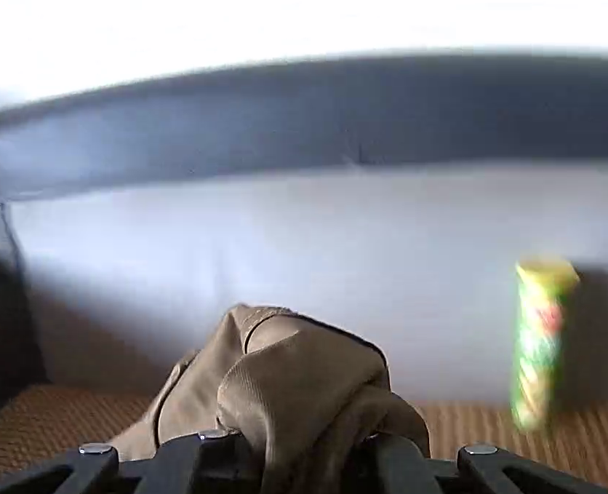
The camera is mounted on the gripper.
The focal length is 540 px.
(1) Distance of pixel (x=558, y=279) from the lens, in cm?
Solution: 56.1 cm
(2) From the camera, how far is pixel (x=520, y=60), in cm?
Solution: 55.3 cm
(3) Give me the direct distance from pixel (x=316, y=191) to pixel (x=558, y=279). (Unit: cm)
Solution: 29.8 cm
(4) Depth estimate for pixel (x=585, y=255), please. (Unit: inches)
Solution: 23.1 in
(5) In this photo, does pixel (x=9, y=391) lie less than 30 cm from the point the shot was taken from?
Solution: no
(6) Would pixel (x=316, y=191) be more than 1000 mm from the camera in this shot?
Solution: no
